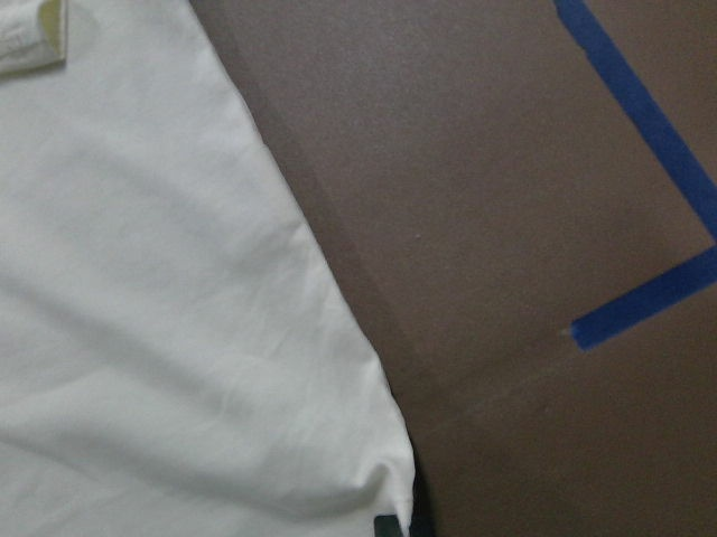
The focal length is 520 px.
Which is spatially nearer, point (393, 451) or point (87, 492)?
point (393, 451)

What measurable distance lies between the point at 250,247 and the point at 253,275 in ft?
0.03

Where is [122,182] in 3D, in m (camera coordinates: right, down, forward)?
(-0.094, -0.033, 0.205)

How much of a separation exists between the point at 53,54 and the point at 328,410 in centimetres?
19.0

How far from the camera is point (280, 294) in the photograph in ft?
0.60

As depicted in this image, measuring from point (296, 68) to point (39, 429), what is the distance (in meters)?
0.17

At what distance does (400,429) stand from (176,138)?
138mm

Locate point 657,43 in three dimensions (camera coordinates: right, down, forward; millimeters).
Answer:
(102, -77, 176)

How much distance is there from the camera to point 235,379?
0.18 m

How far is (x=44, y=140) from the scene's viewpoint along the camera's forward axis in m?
0.21

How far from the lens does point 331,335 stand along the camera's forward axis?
178mm

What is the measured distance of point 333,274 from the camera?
0.18 meters

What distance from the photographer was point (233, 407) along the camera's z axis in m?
0.18

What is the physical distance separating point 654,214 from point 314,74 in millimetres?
130

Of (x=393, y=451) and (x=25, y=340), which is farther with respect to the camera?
(x=25, y=340)

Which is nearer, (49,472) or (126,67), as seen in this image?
(49,472)

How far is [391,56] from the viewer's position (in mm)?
194

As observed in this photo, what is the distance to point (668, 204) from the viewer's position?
6.61 inches

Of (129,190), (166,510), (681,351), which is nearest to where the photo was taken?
(681,351)

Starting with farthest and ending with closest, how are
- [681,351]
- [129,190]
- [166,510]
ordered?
[129,190]
[166,510]
[681,351]

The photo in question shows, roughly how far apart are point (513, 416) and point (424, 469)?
3.4 cm

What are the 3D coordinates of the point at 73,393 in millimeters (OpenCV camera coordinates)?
(-107, 47, 193)

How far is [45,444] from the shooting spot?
0.629 ft
